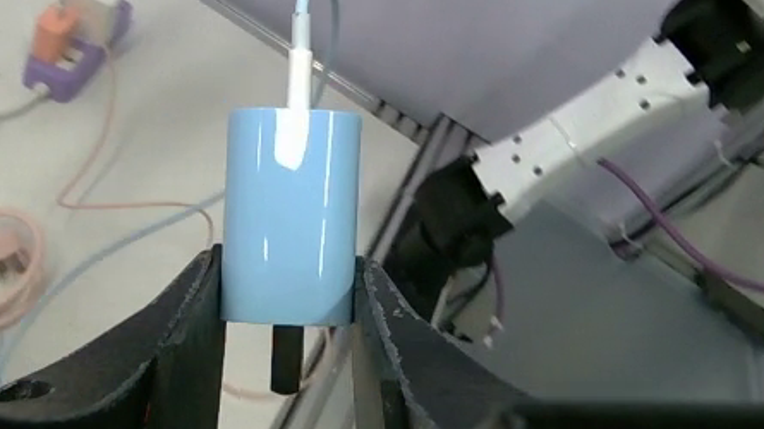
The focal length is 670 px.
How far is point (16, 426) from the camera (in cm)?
4.3
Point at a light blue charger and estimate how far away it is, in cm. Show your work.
Pixel: (294, 158)
Edges: (286, 325), (295, 111)
Size in the image = sqrt((295 - 286)^2 + (325 - 111)^2) = 214 px
Physical size ≈ 4.2 cm
Distance from the camera = focal length * physical size / size in the image = 670 * 4.2 / 214 = 13.1 cm
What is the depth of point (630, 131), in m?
0.554
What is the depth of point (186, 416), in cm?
9.3
